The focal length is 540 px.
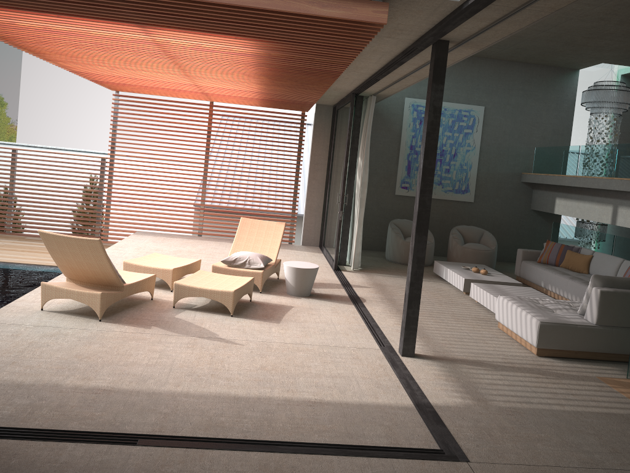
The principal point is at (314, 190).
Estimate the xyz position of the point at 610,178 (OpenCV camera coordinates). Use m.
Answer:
(4.75, -0.20, 8.73)

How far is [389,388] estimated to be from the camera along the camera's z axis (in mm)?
4358

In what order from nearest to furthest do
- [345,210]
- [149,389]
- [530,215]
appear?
1. [149,389]
2. [345,210]
3. [530,215]

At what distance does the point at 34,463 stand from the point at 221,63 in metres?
4.53

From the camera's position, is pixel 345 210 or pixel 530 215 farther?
pixel 530 215

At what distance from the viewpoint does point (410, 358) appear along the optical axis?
5078mm

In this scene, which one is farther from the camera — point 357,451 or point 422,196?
point 422,196

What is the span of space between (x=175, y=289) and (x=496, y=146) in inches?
321

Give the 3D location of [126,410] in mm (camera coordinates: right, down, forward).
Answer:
(-1238, 1441, 3569)

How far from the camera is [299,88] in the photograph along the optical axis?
25.7ft

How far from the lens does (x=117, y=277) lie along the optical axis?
5.47 metres

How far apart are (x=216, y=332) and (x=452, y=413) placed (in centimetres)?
238

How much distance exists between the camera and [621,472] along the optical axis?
3.38m

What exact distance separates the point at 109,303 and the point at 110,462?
104 inches

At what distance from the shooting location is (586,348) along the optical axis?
5487mm

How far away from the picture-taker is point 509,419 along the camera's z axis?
3978mm

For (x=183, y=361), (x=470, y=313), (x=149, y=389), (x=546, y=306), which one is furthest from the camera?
(x=470, y=313)

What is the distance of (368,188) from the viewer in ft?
37.7

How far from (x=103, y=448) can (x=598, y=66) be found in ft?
39.8

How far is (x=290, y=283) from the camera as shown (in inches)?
277

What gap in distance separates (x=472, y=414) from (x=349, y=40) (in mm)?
3071

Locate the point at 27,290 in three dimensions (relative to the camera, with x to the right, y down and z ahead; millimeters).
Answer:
(-3791, 1314, 7182)

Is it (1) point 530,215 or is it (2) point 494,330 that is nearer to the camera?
(2) point 494,330
